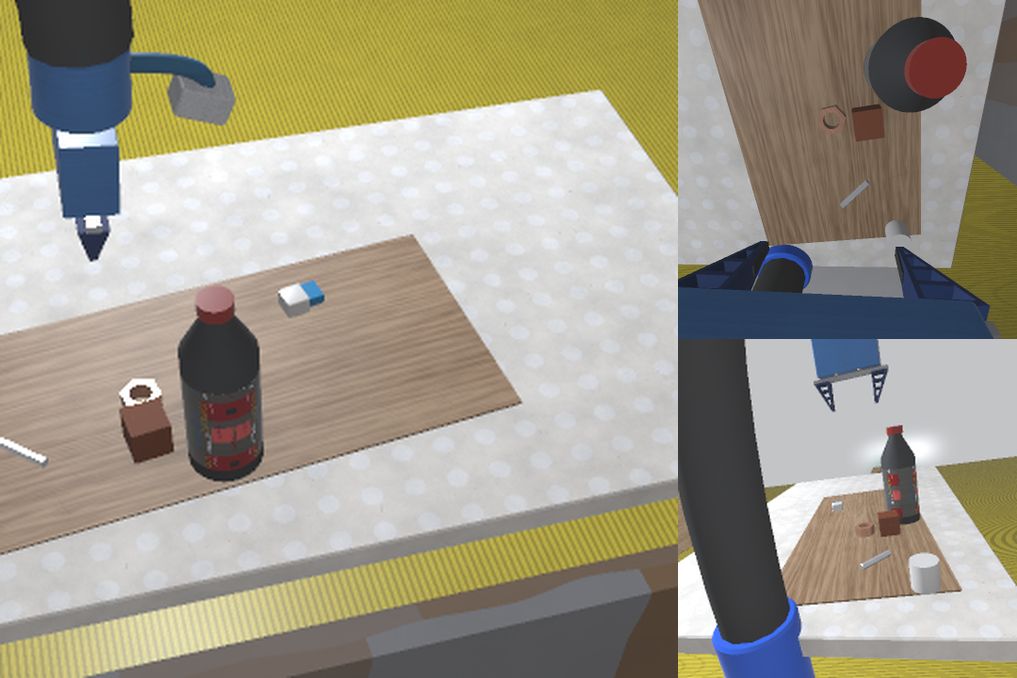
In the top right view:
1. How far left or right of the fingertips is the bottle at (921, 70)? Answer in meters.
right by 0.046
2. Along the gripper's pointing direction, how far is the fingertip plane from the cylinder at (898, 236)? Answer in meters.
0.200
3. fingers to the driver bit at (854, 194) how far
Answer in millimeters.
233
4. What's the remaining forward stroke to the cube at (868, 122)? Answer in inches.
7.3
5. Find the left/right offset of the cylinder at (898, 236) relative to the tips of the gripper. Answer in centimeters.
right by 7.3
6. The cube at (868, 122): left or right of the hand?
right
